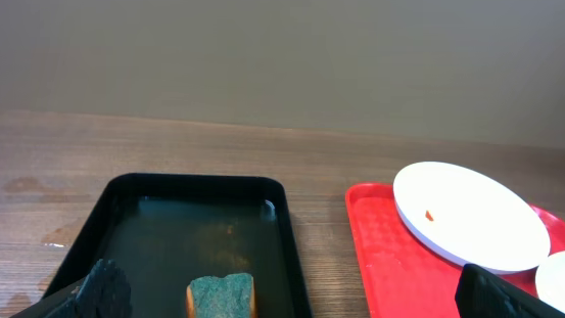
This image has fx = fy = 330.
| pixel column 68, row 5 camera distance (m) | 0.498 |
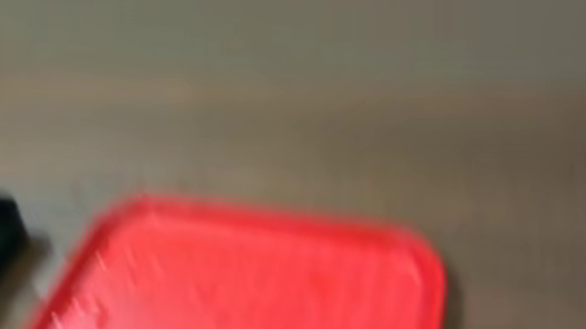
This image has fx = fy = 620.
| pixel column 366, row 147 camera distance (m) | 0.606 |
